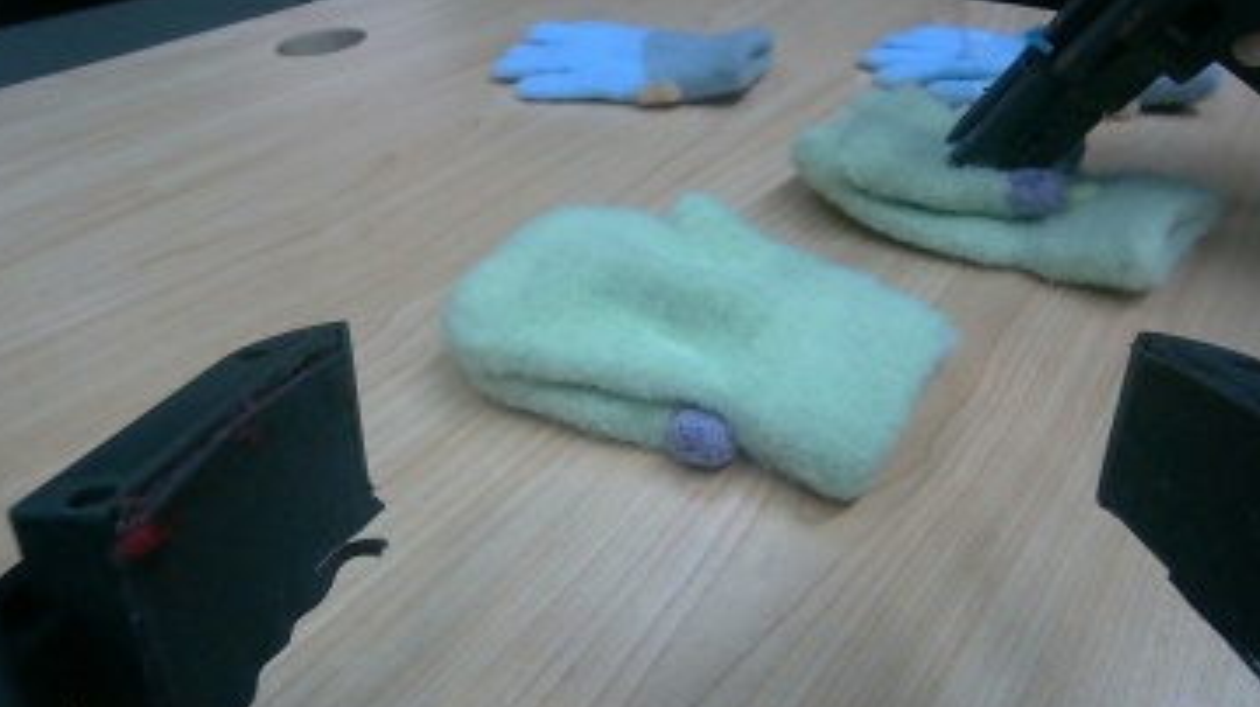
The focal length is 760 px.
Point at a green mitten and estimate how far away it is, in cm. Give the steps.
Pixel: (663, 330)
Edge pixels: (485, 261), (915, 400)
Span in the image = √((915 - 485)² + (400 - 261)²) = 452 px
True span ≈ 10.6 cm
Depth = focal length × true span / span in the image = 760 × 10.6 / 452 = 17.8 cm
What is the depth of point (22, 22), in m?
1.387
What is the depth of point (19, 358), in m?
0.212
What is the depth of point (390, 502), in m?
0.165
